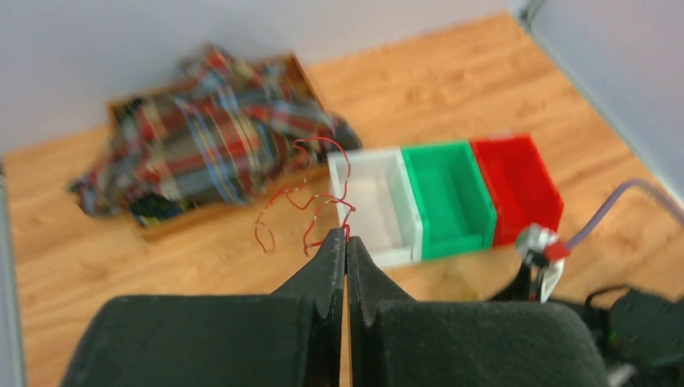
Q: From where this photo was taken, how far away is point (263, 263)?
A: 55.3 centimetres.
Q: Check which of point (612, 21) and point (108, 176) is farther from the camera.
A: Point (612, 21).
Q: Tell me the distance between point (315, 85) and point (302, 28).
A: 10.9 centimetres.
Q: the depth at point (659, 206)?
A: 66.6 centimetres.
